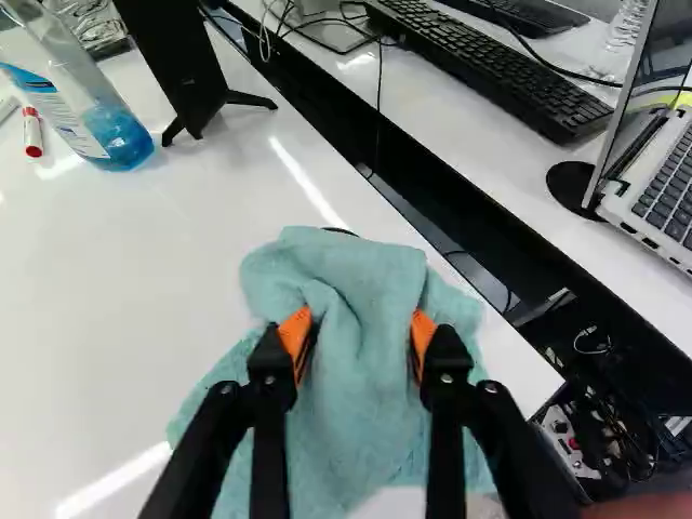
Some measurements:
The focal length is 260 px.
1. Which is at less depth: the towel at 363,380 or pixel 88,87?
The towel at 363,380
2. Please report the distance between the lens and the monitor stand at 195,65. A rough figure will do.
0.24 meters
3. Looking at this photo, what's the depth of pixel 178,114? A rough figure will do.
0.25 meters
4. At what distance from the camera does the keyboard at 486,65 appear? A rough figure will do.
0.35 meters
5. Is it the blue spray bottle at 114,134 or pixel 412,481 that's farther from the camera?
The blue spray bottle at 114,134
